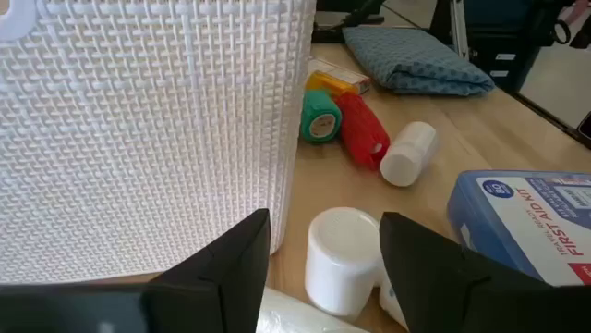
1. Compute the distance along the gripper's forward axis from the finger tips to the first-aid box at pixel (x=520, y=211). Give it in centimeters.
9.0 centimeters
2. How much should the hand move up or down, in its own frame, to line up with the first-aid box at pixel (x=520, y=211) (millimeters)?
44 millimeters down
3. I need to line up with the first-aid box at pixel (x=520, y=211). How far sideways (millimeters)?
146 millimeters to the right
